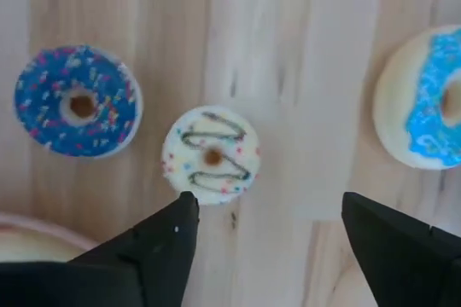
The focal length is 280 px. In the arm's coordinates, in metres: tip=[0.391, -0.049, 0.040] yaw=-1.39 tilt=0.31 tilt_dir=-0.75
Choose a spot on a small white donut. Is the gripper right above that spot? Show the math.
Small white donut: at (210, 156)
Spot straight below the gripper: (249, 180)
Gap right in the picture ~ -0.020 m
Gap up in the picture ~ 0.013 m
Picture right, in the arm's axes = (cos(yaw), sin(yaw)) = (cos(-1.39), sin(-1.39)) = (0.180, -0.984)
Picture up, in the arm's axes = (-sin(yaw), cos(yaw)) = (0.984, 0.180)
Move = gap right * picture right + gap up * picture up = -0.020 * (0.180, -0.984) + 0.013 * (0.984, 0.180) = (0.009, 0.022) m
New position = tip + move = (0.391, -0.049) + (0.009, 0.022) = (0.400, -0.027) m
Length of the move = sqrt(0.009**2 + 0.022**2) = 0.024 m
Lined up (within 0.02 m)? 0.024 >= 0.02, so no
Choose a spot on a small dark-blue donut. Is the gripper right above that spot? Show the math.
Small dark-blue donut: at (78, 102)
Spot straight below the gripper: (249, 180)
Gap right in the picture ~ -0.075 m
Gap up in the picture ~ 0.038 m
Picture right, in the arm's axes = (cos(yaw), sin(yaw)) = (cos(-1.39), sin(-1.39)) = (0.180, -0.984)
Picture up, in the arm's axes = (-sin(yaw), cos(yaw)) = (0.984, 0.180)
Move = gap right * picture right + gap up * picture up = -0.075 * (0.180, -0.984) + 0.038 * (0.984, 0.180) = (0.024, 0.081) m
New position = tip + move = (0.391, -0.049) + (0.024, 0.081) = (0.415, 0.032) m
Length of the move = sqrt(0.024**2 + 0.081**2) = 0.084 m
Lined up (within 0.02 m)? 0.084 >= 0.02, so no
